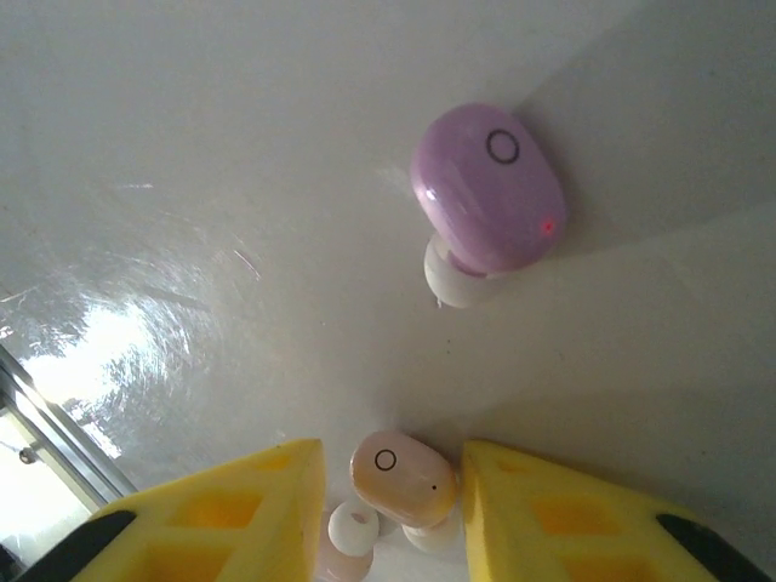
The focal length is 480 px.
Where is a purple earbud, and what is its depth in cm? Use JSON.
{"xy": [488, 204], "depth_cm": 5.6}
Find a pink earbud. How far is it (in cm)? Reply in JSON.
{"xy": [404, 477], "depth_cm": 9.1}
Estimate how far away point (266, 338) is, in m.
0.109
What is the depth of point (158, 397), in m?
0.156
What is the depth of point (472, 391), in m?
0.084
